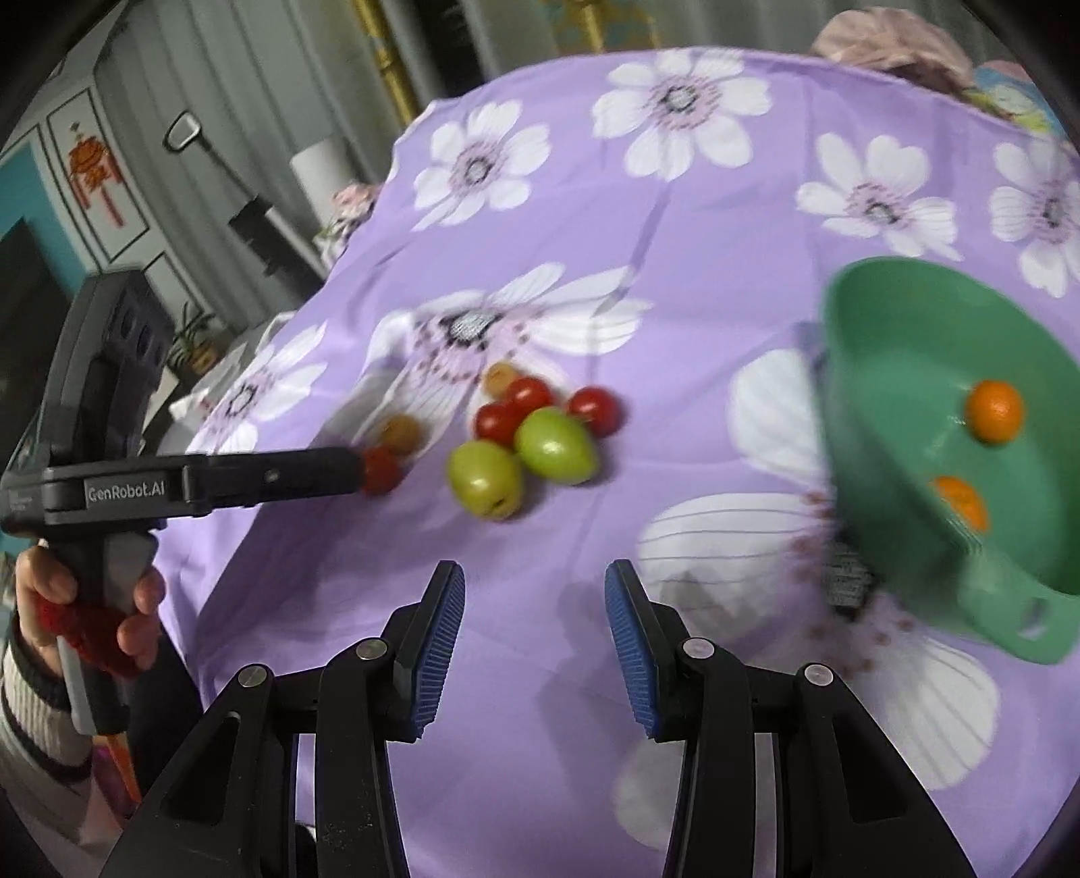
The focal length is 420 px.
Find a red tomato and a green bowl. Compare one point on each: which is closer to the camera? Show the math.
Red tomato: at (594, 406), depth ≈ 21.4 cm
Green bowl: at (875, 400), depth ≈ 17.4 cm
Compare the depths: 17.4 < 21.4
Answer: green bowl
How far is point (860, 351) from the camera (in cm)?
17.6
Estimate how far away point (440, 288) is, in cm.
39.7
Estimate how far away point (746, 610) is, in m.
0.132
